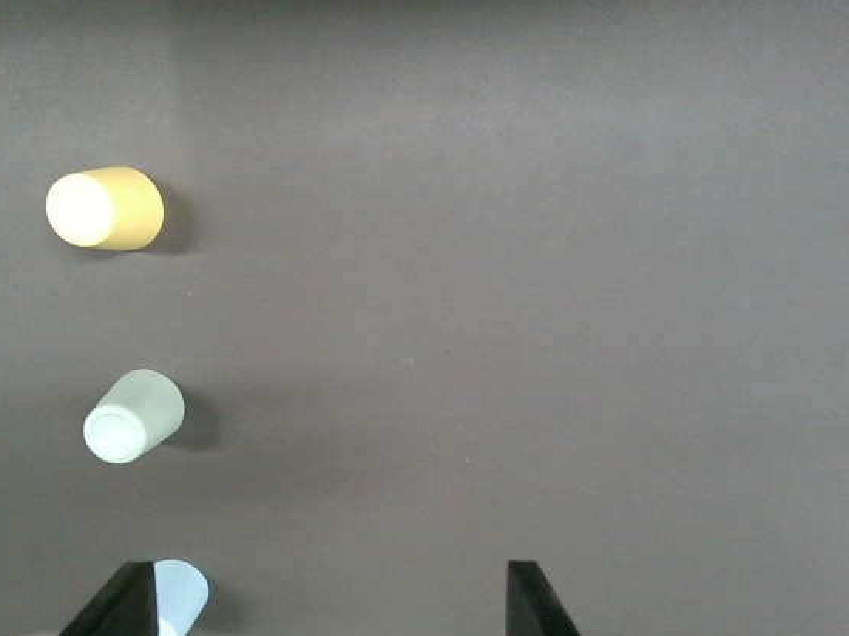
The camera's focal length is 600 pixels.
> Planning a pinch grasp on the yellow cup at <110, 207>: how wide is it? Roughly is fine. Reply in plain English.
The estimated width of the yellow cup at <110, 207> is 7 centimetres.
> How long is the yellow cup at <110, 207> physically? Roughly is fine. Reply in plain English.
The actual length of the yellow cup at <110, 207> is close to 10 centimetres.
